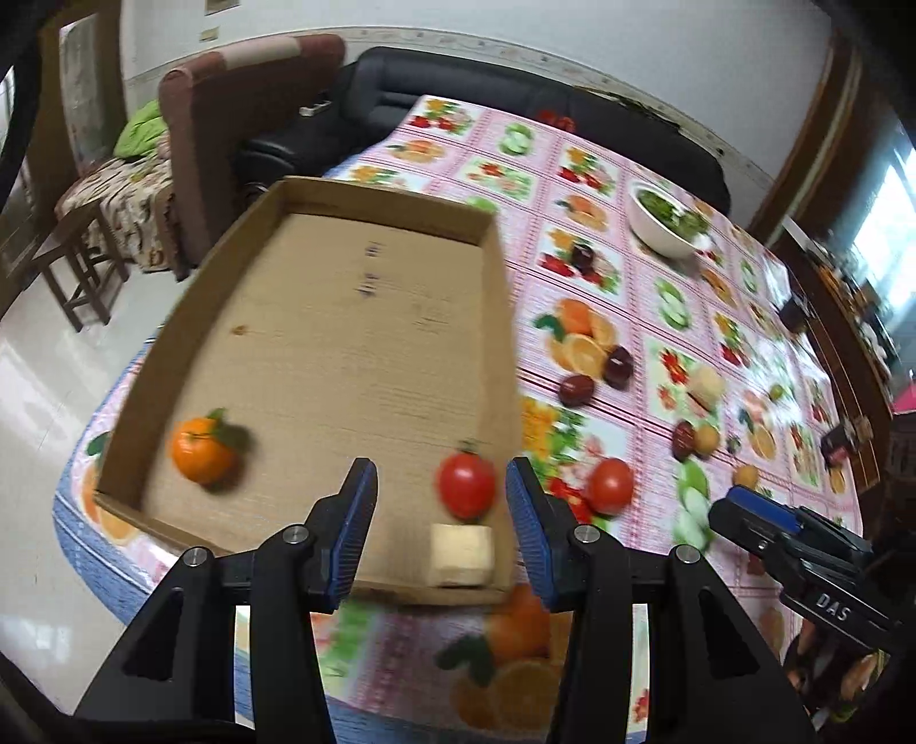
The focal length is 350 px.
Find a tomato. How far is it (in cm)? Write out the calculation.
Pixel: (465, 485)
Edge pixels: (434, 487), (495, 487)
Size in the image = 495 - 434 = 61 px
Physical size ≈ 2.9 cm
Distance from the camera = focal length · physical size / size in the image = 350 · 2.9 / 61 = 16.6 cm
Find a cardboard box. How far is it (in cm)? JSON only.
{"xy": [367, 229], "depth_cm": 29.8}
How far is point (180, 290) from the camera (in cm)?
119.9
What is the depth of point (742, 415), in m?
0.27
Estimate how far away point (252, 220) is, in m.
0.24
